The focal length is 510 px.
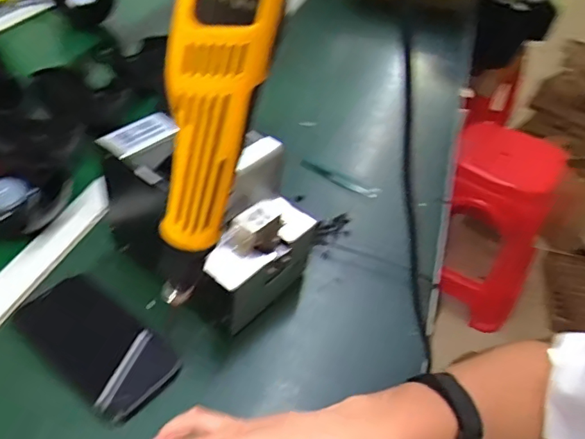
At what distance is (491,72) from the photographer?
70.27 inches

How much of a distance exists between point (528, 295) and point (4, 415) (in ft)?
4.546

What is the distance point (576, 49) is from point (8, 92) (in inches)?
71.21

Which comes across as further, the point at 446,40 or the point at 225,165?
the point at 446,40

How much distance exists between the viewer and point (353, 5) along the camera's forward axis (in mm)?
1257

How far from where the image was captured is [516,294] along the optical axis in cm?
149.0

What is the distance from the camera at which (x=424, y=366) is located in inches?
19.51

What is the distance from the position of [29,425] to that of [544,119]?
79.60 inches

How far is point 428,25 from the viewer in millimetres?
1292

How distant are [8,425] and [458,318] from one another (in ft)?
4.144

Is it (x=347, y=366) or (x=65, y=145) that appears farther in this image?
(x=65, y=145)

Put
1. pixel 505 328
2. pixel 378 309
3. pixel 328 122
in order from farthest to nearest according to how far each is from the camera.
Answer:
pixel 505 328
pixel 328 122
pixel 378 309

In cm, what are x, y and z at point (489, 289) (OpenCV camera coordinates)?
(56.6, 20.2, 146.5)

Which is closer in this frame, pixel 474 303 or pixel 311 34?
pixel 311 34

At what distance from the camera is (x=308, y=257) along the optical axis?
0.593m

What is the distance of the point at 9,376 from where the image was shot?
485mm

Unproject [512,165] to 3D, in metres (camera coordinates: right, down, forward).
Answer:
(0.647, -0.160, 1.499)

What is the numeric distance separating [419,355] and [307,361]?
0.112 m

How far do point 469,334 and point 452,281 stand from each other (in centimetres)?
17.3

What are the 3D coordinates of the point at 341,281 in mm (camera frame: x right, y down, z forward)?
(55, 69, 566)

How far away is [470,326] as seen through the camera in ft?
4.857

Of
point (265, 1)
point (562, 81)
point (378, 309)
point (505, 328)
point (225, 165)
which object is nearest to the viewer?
point (265, 1)

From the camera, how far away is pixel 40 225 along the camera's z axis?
0.553m
